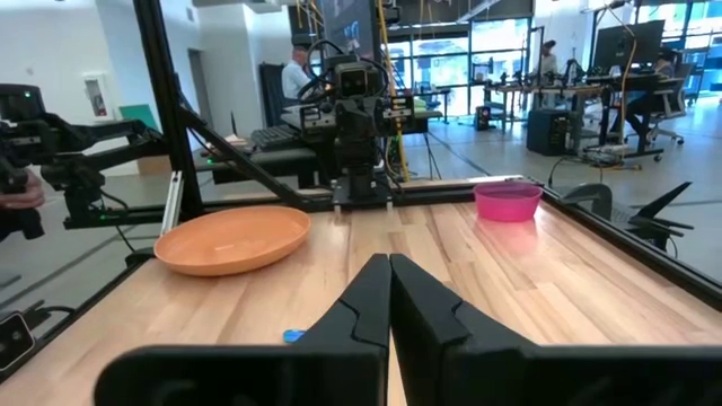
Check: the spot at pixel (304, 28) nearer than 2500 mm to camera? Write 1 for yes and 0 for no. 0
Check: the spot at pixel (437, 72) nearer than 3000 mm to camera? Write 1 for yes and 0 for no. 0
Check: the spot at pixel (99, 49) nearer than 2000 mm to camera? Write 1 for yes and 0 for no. 0
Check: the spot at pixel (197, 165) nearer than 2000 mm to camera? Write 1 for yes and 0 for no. 1
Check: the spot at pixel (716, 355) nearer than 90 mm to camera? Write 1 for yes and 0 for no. 1
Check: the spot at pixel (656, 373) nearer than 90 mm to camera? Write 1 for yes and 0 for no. 1
